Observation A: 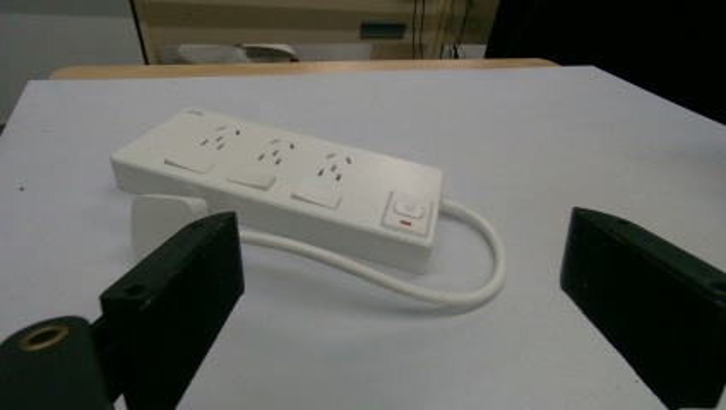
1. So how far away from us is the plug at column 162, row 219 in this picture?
0.195 m.
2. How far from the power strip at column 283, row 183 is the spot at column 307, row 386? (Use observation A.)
0.123 m.
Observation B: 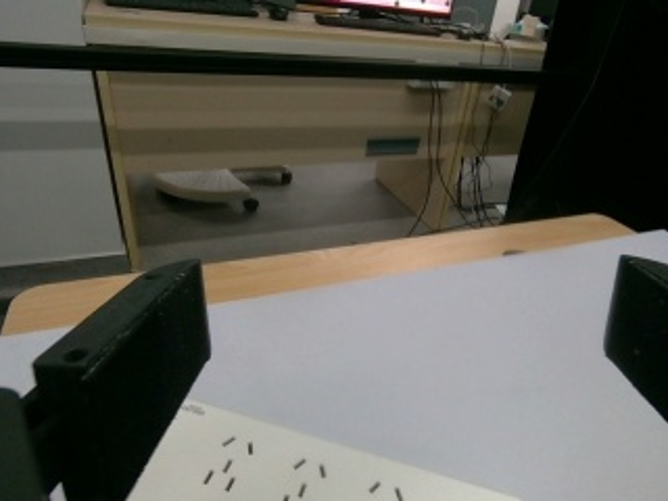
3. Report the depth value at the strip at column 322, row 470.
0.254 m.
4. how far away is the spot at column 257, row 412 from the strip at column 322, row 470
0.078 m.
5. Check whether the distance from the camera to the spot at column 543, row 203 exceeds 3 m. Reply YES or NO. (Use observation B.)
NO.
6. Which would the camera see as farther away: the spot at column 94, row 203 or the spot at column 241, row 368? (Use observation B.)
The spot at column 94, row 203.
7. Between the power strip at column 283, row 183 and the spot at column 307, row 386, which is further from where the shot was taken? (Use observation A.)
The power strip at column 283, row 183.
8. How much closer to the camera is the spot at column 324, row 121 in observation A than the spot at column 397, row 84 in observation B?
1.116 m.
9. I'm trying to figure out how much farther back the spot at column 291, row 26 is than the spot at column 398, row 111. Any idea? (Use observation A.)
1.003 m.
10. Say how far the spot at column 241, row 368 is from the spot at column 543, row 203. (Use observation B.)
1.432 m.
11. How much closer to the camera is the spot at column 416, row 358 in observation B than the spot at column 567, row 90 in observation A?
0.168 m.
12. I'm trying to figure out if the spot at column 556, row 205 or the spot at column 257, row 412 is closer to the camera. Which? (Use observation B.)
The spot at column 257, row 412.
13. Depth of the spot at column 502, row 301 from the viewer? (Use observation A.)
0.221 m.
